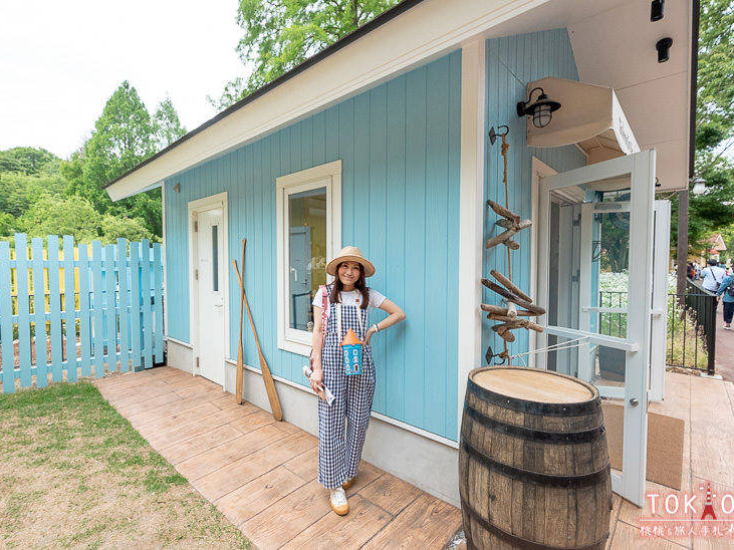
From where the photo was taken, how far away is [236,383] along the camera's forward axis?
3361mm

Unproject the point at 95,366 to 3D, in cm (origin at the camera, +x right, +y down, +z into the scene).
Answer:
(-333, 113, 407)

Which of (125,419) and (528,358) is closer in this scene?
(528,358)

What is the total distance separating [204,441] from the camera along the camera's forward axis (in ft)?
8.66

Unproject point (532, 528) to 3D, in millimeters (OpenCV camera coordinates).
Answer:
(567, 871, 1185)

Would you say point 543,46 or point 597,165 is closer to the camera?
point 597,165

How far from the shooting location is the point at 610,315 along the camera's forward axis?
241 centimetres

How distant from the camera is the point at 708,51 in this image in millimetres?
8477

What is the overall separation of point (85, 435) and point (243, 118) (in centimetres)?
285

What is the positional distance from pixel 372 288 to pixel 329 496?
50.3 inches

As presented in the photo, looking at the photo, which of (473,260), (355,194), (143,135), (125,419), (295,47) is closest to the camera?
(473,260)

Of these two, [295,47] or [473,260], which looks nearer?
[473,260]

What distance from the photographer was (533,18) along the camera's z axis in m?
1.36

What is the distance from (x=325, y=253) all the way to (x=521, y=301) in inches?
56.9

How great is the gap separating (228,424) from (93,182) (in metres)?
13.4

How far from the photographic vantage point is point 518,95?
2241 millimetres

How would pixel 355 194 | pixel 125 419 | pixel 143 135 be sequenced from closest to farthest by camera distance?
pixel 355 194
pixel 125 419
pixel 143 135

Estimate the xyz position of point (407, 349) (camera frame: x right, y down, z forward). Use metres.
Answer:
(0.25, 0.47, 2.13)

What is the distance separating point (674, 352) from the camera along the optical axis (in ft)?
16.1

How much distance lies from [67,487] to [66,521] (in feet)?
1.21

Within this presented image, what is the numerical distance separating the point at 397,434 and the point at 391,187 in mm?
1582

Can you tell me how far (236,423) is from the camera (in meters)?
2.95

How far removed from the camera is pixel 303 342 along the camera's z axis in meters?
2.78
